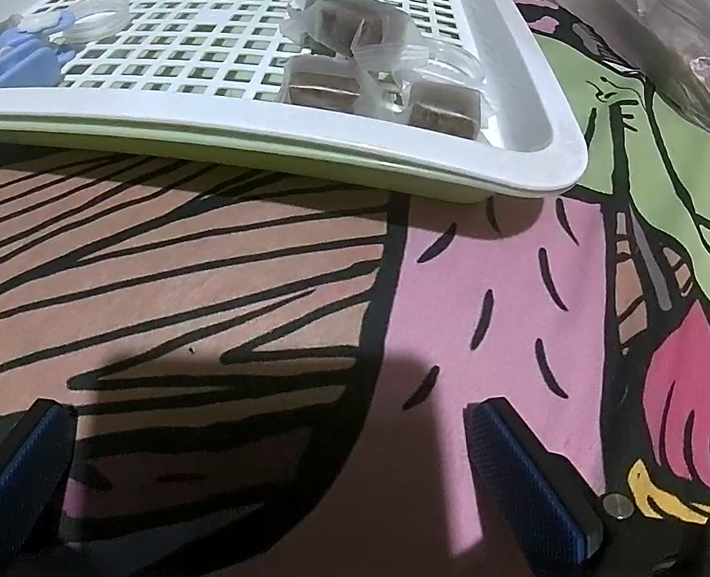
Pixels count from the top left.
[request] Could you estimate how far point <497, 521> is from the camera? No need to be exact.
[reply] 11 cm.
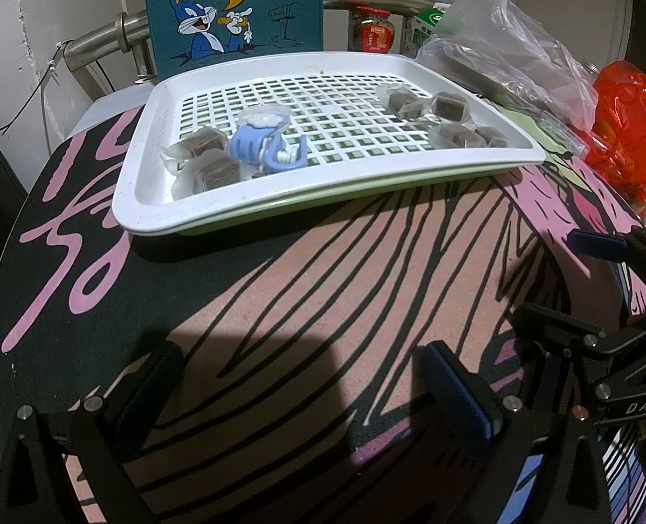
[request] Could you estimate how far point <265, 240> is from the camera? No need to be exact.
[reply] 15 cm.
